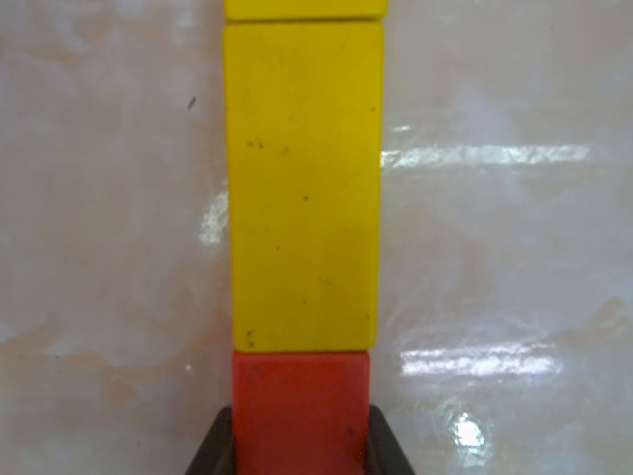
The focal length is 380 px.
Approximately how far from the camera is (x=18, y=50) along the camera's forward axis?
3.04 inches

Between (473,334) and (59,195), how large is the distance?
10.5 centimetres

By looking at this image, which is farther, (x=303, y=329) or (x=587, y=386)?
(x=587, y=386)

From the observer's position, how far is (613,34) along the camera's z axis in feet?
0.272

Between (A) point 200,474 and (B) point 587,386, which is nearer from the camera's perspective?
(A) point 200,474

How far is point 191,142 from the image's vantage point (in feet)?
0.273

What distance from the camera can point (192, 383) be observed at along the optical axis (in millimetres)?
96

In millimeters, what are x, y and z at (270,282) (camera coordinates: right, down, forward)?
(-10, 8, 76)

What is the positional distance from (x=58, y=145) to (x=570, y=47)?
0.116 meters

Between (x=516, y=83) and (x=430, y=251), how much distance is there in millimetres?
40

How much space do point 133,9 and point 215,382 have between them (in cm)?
8.4

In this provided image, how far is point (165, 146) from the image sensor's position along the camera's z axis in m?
0.083

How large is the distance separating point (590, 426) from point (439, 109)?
3.44 inches

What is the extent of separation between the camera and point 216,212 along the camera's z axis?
3.42 inches

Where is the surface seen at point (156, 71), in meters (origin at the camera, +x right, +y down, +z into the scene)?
(-0.036, -0.035, 0.080)

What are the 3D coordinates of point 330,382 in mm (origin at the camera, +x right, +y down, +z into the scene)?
(3, 28, 81)

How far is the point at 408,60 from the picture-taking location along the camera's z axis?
0.082 meters

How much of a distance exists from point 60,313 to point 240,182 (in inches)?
2.31

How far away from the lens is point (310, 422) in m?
0.083

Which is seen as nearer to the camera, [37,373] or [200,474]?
[200,474]

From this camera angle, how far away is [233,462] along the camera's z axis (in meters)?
0.085
